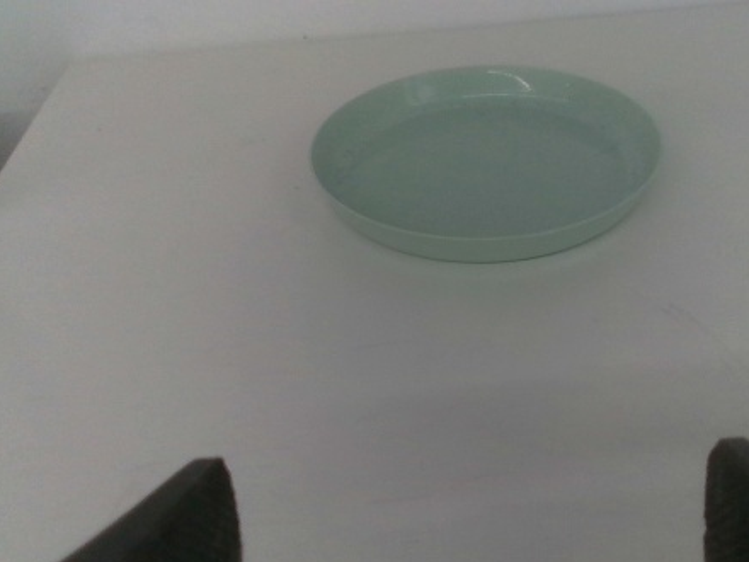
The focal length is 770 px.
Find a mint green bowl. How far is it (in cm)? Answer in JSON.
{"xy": [487, 160], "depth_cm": 43.2}
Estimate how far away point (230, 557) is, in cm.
11.3
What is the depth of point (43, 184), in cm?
44.2
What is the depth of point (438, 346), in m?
0.321
